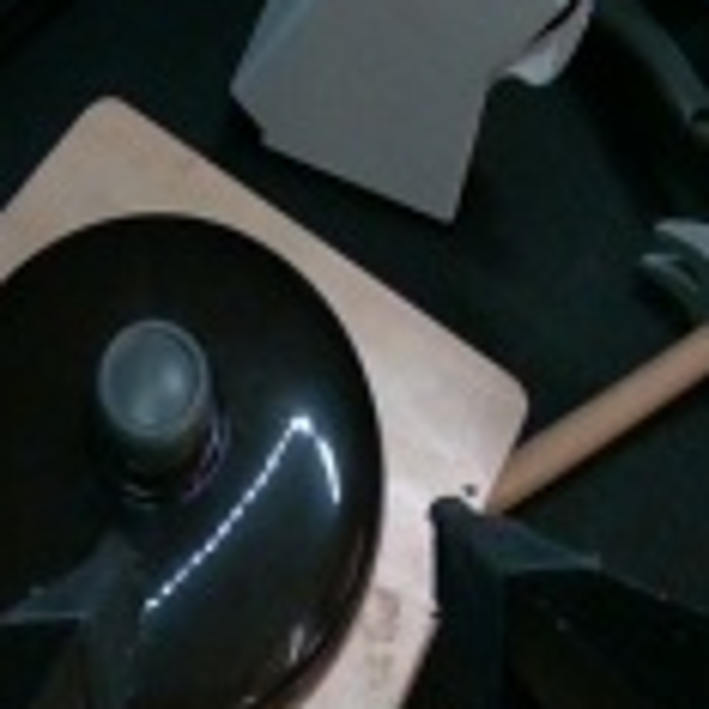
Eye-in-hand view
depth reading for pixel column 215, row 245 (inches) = 10.2
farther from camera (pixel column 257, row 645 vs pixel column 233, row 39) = pixel column 233, row 39
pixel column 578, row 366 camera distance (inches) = 16.8
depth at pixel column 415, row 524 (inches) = 10.2
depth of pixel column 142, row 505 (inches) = 8.9
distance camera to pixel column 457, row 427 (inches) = 10.8
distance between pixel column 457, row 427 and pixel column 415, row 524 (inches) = 1.1
